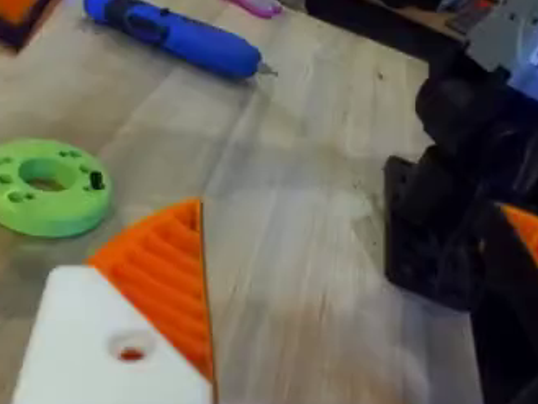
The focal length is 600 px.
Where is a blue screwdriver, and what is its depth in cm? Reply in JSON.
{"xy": [192, 40], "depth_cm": 63.4}
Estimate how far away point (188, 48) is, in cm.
63.8
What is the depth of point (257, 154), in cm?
54.8
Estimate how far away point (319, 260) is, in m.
0.45
